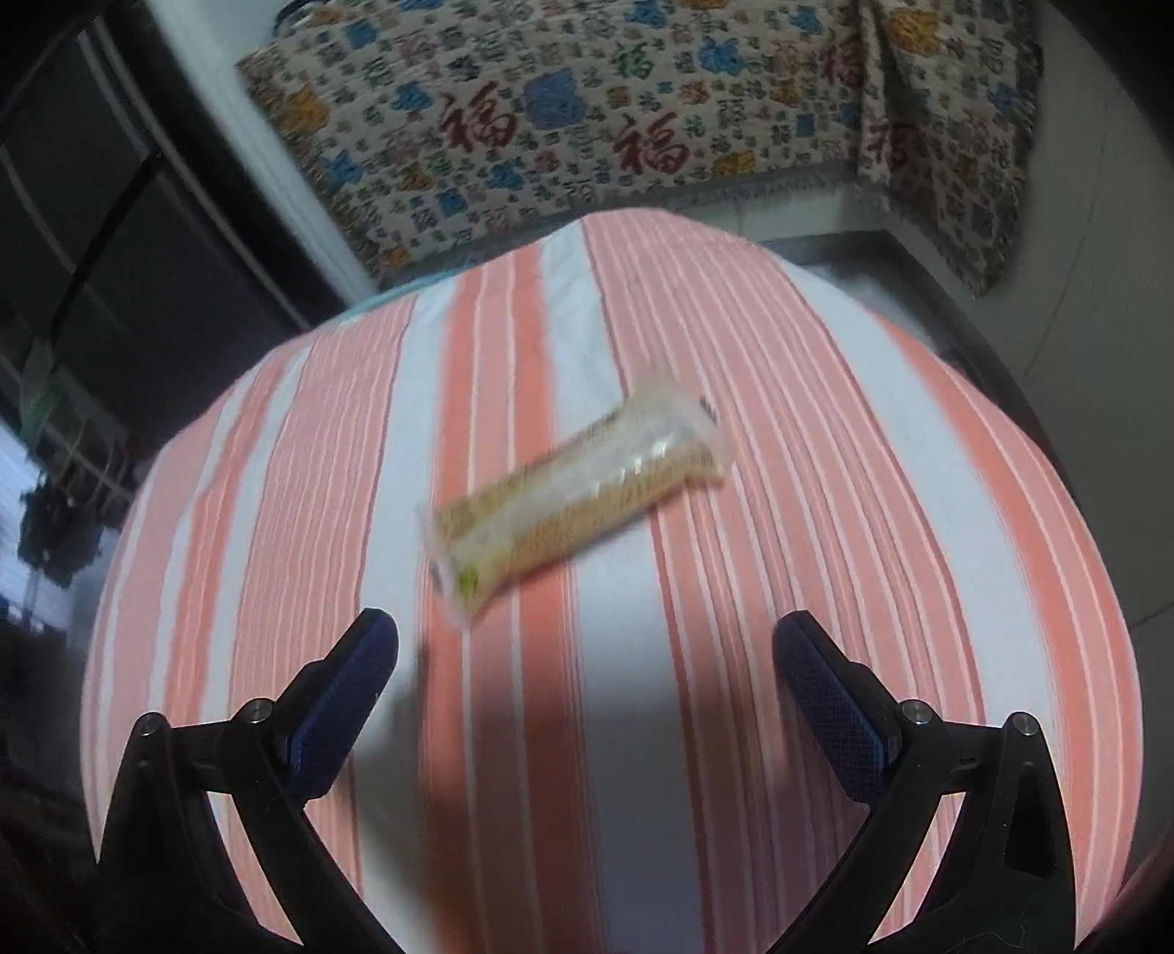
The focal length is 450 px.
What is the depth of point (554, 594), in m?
0.127
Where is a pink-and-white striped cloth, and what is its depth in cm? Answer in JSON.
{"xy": [593, 770], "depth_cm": 9.9}
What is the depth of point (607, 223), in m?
0.214
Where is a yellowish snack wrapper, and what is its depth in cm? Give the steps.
Position in the image: (662, 442)
Endpoints: (436, 570), (712, 413)
Size in the image = √((712 − 436)² + (570 − 413)²) = 318 px
Real size ≈ 9.2 cm
Distance from the camera = focal length × real size / size in the image = 450 × 9.2 / 318 = 13.0 cm
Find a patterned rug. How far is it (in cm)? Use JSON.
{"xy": [450, 130], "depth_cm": 50.6}
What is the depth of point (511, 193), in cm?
61.8
